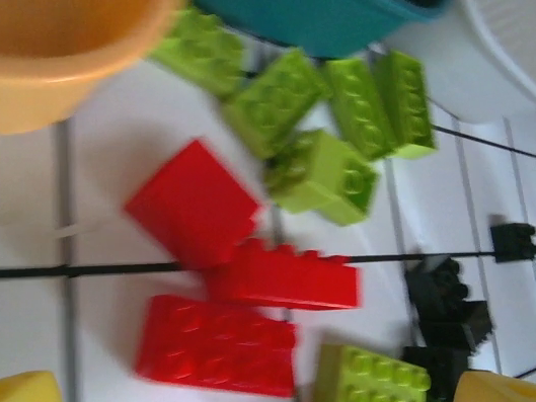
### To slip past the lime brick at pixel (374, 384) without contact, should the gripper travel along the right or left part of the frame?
Left

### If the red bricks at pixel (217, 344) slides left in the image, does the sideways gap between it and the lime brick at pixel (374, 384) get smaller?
No

